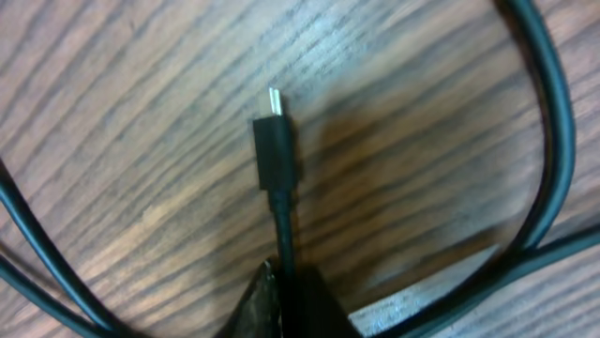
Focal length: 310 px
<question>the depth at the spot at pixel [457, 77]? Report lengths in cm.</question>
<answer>8 centimeters</answer>
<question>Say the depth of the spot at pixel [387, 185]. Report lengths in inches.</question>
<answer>3 inches</answer>
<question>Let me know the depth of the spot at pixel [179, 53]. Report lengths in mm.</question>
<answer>91 millimeters</answer>
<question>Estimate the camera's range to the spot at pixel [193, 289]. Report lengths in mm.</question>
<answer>105 millimeters</answer>
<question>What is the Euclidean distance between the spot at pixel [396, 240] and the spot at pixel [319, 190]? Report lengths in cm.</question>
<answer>3 centimeters</answer>
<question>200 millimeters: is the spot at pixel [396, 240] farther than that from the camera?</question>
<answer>no</answer>
